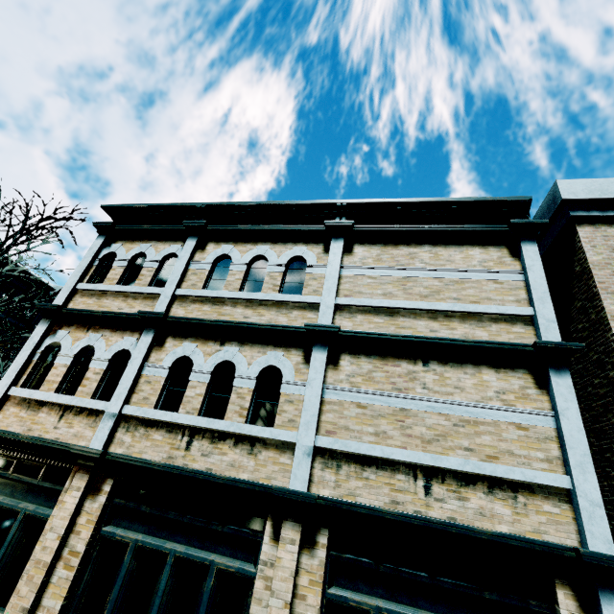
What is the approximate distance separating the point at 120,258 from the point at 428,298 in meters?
8.02

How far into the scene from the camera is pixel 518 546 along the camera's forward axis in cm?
403

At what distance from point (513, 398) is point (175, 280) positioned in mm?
7427

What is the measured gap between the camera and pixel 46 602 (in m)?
4.74

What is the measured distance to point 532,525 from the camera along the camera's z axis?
4246 mm

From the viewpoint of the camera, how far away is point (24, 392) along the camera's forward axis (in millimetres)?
6688

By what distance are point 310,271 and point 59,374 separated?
6.11 meters

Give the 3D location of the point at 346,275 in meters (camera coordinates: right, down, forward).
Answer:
(0.90, -0.70, 6.94)

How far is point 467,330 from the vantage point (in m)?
5.82

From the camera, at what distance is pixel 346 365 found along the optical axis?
19.3 feet

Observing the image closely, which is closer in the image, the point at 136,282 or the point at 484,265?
the point at 484,265

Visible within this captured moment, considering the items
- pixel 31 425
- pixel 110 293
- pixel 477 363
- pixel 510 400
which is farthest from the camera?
pixel 110 293

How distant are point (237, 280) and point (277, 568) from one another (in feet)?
17.9

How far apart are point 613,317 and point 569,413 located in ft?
7.38

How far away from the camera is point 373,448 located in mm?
4992

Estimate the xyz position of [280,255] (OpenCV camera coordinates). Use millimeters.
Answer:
(-652, -1268, 7586)

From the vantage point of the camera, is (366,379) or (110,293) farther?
(110,293)

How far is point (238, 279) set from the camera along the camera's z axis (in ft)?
24.3

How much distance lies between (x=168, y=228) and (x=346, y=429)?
278 inches

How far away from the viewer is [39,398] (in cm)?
655

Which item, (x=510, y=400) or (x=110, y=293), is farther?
(x=110, y=293)

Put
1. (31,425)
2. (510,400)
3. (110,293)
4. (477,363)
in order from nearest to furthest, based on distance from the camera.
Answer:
(510,400)
(477,363)
(31,425)
(110,293)

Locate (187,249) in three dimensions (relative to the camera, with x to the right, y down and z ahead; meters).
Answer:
(-3.12, -1.49, 8.02)
